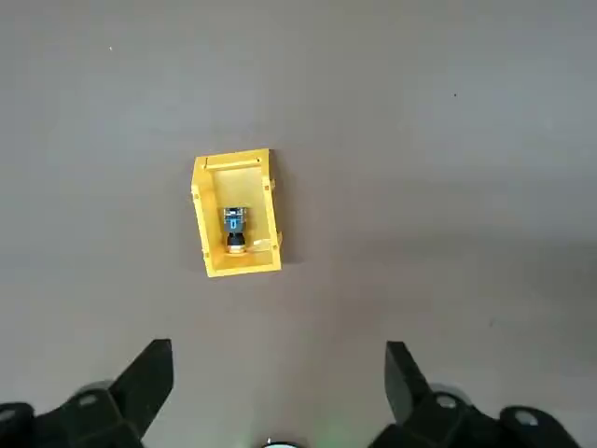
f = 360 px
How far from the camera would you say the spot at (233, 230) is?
56.4 centimeters
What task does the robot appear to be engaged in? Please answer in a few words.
Possibly picking up or placing a small object
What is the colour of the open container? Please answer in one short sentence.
The open container is yellow.
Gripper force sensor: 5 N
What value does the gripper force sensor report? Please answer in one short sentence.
The gripper force sensor reports 5 N.
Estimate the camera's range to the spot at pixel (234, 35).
54.1 centimeters
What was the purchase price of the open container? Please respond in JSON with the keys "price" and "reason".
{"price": null, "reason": "The purchase price cannot be determined from the photo."}
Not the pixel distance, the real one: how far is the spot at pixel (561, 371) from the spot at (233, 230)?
64.5 centimeters
